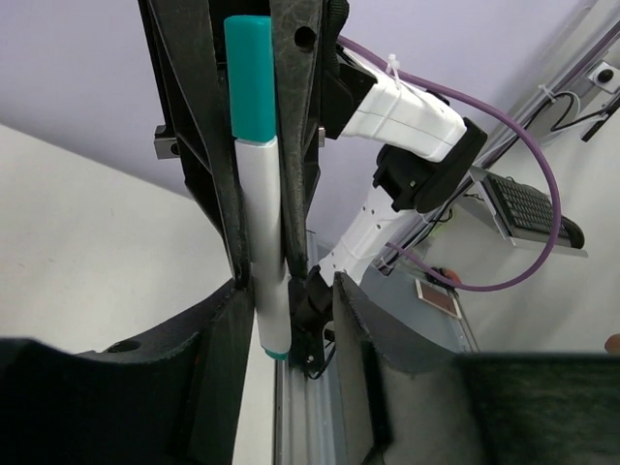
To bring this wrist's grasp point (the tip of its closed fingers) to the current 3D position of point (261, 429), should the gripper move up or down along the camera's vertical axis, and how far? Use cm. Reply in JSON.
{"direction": "down", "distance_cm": 26.3}

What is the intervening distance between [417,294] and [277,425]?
1.904ft

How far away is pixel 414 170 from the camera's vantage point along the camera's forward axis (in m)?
0.467

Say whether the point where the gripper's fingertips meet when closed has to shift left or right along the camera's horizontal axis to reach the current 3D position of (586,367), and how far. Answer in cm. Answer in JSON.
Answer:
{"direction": "right", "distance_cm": 3.0}

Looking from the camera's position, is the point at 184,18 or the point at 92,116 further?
the point at 92,116

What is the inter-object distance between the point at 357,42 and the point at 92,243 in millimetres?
583

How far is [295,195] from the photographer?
0.120 meters

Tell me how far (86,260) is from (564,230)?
102.2 centimetres

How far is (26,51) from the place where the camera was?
65.9 cm

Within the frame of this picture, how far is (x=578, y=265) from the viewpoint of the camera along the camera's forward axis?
4.094 feet

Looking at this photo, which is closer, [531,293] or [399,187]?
[399,187]

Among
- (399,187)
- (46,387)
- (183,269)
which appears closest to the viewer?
(46,387)

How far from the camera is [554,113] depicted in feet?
2.365

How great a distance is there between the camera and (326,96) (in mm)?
259

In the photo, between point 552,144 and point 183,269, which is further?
point 552,144

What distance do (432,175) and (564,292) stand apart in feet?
3.914

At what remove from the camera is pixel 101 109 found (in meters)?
0.730

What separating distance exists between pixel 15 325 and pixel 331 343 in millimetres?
486

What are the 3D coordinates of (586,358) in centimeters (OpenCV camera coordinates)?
(2.5, 1.1, 3.3)

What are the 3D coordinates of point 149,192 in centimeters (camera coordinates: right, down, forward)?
(-32.4, -8.7, 77.0)

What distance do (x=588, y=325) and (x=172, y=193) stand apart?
5.202ft

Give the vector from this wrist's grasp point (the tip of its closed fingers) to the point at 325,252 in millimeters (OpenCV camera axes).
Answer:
(49, 25, 792)

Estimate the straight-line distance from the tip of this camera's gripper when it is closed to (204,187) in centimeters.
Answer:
5.5

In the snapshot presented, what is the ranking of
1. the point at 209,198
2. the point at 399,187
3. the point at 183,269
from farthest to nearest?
the point at 183,269 > the point at 399,187 > the point at 209,198

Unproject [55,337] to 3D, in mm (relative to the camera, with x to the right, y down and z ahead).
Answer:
(-330, 134, 490)

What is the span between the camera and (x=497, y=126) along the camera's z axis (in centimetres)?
81.1

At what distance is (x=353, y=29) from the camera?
0.678 m
